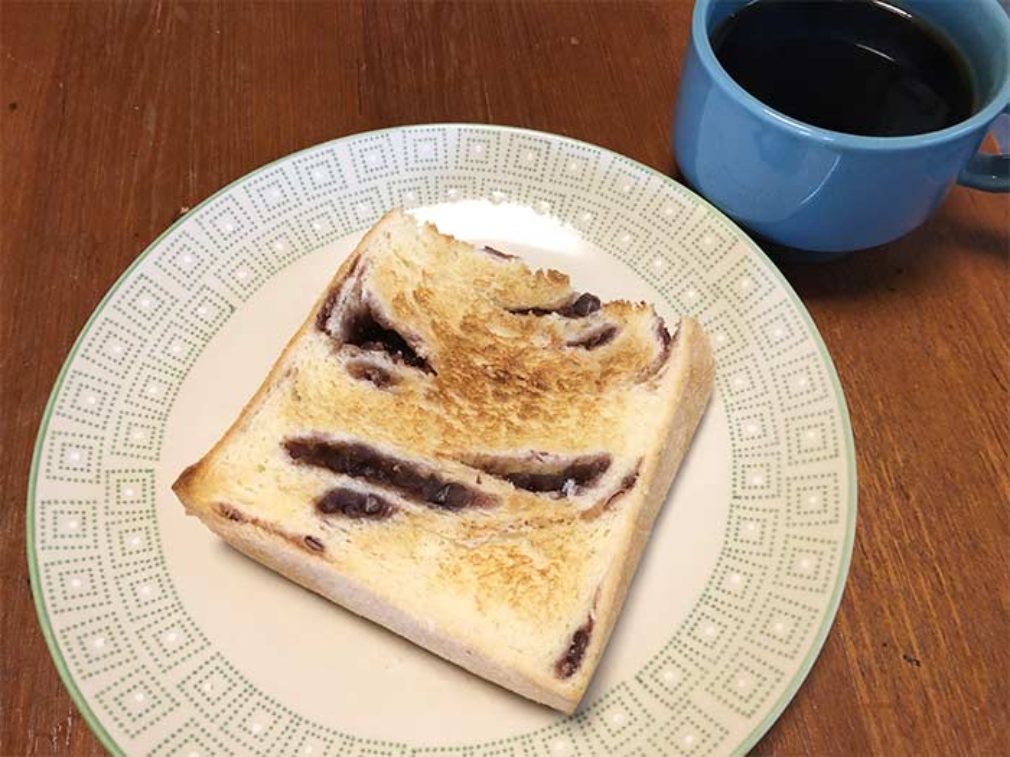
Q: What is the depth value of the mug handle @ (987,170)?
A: 14.9 inches
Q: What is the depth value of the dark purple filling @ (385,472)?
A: 13.1 inches
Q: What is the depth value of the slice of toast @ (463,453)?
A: 13.2 inches
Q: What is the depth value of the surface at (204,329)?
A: 14.4 inches
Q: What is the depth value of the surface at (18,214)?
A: 16.1 inches
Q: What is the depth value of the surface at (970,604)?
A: 13.6 inches
